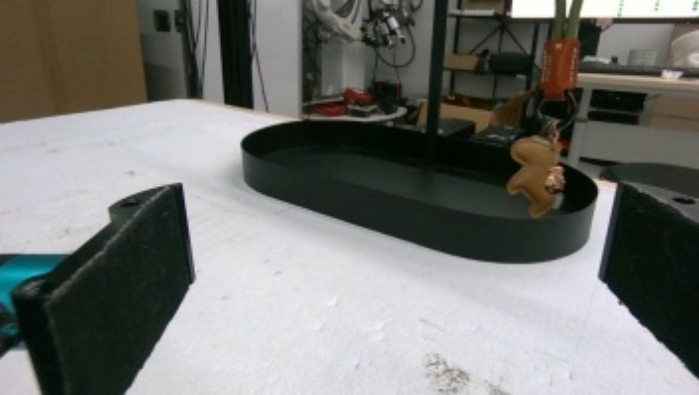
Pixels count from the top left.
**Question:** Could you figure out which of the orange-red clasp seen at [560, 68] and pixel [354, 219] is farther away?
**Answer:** Pixel [354, 219]

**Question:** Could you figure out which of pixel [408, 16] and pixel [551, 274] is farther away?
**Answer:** Pixel [408, 16]

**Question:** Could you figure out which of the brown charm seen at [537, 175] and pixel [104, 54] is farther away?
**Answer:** Pixel [104, 54]

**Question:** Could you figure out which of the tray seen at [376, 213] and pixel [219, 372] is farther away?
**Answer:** The tray seen at [376, 213]

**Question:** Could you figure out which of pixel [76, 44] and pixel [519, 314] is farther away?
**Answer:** Pixel [76, 44]

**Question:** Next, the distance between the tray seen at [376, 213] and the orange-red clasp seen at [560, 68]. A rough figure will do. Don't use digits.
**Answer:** Fourteen centimetres

